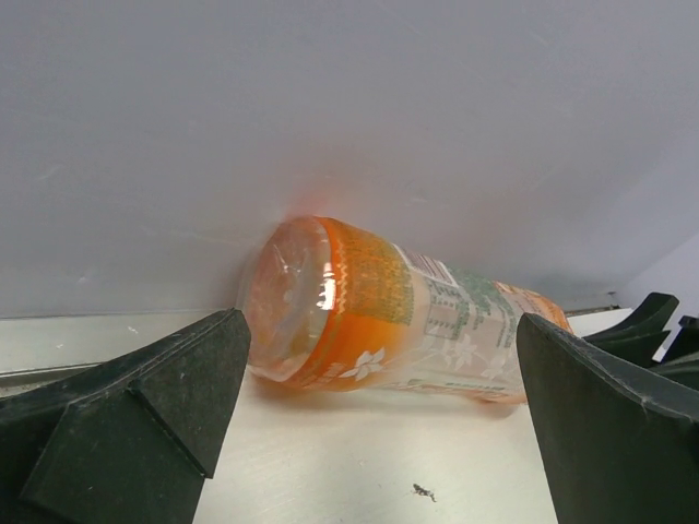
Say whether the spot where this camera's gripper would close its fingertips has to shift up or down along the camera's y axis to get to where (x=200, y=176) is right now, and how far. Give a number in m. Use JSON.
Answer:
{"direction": "up", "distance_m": 0.047}

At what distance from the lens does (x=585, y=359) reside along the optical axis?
9.4cm

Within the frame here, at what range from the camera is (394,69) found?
0.526 ft

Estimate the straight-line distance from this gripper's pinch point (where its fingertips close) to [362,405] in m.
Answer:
0.081

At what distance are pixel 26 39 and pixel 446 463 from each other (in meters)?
0.216

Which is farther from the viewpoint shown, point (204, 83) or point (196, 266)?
point (196, 266)

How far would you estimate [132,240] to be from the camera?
0.171 metres

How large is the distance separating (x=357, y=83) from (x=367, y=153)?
3.5 cm

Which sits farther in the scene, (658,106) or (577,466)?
(658,106)

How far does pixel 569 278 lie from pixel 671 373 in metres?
0.249

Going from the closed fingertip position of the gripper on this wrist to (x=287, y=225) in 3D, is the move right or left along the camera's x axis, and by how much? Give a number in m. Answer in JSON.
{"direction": "left", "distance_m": 0.034}

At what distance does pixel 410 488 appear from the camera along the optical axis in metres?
0.199

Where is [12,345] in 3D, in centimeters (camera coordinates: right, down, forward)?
(-10.9, 2.7, 16.3)

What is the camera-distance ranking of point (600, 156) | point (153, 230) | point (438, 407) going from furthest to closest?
point (600, 156), point (438, 407), point (153, 230)

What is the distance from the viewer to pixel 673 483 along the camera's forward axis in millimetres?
59

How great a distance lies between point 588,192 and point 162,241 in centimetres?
28.3

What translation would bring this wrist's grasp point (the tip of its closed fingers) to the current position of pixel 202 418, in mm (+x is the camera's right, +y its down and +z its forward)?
(-46, 21, -28)

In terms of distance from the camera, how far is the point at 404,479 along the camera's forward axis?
0.201m

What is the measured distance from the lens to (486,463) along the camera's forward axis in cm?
23.8

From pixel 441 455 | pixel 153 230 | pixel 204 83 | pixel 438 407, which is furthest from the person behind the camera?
pixel 438 407

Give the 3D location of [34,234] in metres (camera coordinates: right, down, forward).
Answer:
(-0.095, -0.008, 0.152)

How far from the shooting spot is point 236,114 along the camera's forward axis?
0.148 metres

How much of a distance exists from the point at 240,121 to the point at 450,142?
0.096 meters

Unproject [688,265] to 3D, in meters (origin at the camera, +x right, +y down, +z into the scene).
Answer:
(0.485, 0.005, 0.630)

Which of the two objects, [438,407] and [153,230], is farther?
[438,407]

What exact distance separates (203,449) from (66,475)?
4.9 cm

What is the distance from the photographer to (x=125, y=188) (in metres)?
0.153
